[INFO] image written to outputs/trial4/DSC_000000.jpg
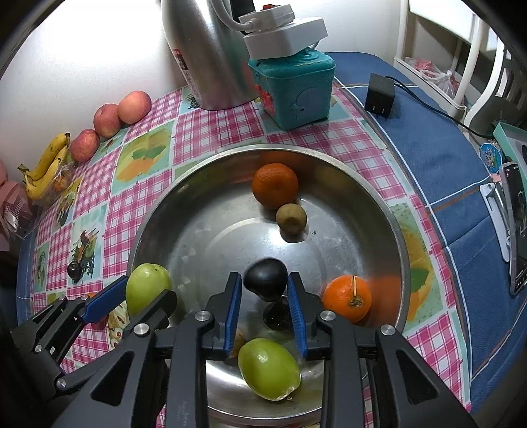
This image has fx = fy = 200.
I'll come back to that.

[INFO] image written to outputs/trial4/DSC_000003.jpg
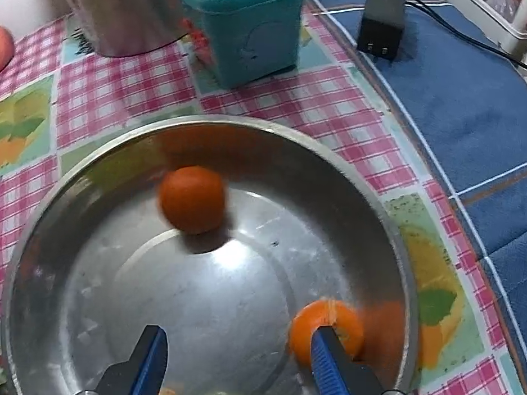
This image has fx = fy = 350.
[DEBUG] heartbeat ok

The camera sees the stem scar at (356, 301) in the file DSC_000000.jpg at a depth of 11.8 centimetres.
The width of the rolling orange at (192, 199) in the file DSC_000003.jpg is 3.8 centimetres.
